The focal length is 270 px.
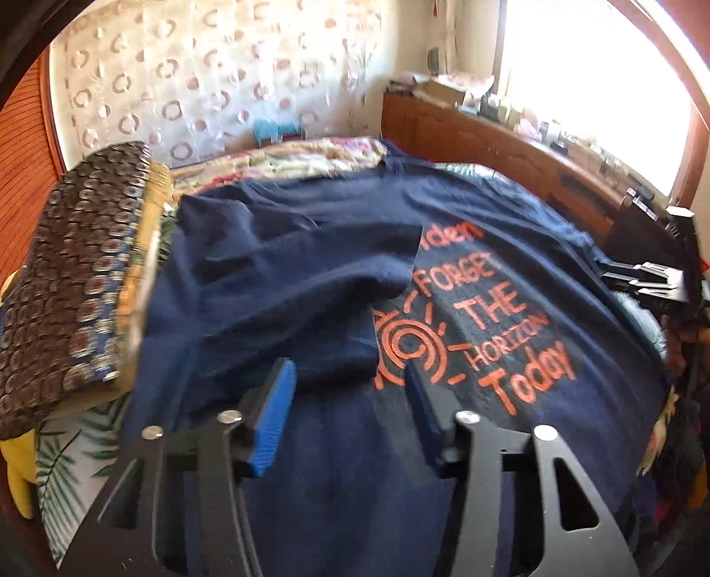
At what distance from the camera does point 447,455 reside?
0.211 ft

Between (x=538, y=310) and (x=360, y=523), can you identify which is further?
(x=538, y=310)

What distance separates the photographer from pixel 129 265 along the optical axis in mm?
145

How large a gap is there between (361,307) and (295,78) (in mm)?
1953

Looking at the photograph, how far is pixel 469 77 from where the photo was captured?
51.49 inches

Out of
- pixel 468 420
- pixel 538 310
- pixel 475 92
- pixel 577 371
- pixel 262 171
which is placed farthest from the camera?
pixel 475 92

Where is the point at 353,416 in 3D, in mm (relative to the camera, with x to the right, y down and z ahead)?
(2, 62, 135)

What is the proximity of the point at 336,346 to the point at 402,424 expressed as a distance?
58 mm

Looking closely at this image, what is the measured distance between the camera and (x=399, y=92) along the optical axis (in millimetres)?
1606

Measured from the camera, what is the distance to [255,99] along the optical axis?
1384 mm

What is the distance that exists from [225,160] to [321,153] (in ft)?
1.417

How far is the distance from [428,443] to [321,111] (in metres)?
2.083

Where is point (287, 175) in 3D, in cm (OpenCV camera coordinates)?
(-22.1, -45.0, 91.5)

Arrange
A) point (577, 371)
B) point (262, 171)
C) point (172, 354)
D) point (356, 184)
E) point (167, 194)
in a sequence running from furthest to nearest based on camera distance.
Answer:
point (262, 171), point (356, 184), point (167, 194), point (577, 371), point (172, 354)

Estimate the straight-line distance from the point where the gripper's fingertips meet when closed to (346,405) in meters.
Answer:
0.024

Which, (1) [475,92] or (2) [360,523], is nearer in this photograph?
(2) [360,523]

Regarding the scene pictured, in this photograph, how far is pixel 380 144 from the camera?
1.216 m

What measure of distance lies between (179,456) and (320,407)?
3.42 inches

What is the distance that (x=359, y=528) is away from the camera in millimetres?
94

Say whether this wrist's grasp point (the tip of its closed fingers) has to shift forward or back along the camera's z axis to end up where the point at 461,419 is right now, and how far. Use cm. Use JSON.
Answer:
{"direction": "back", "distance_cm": 5.7}

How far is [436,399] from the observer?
8.6 centimetres

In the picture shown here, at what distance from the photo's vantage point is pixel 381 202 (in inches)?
10.89

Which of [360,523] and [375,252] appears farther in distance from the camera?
[375,252]

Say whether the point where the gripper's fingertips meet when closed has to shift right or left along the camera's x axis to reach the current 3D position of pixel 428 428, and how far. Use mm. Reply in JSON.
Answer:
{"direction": "right", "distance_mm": 26}

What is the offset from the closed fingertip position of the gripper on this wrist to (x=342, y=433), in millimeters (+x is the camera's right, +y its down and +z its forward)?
(-3, 34, -2)

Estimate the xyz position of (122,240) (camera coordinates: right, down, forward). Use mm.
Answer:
(-159, -41, 141)

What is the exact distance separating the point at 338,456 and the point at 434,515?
0.059 m
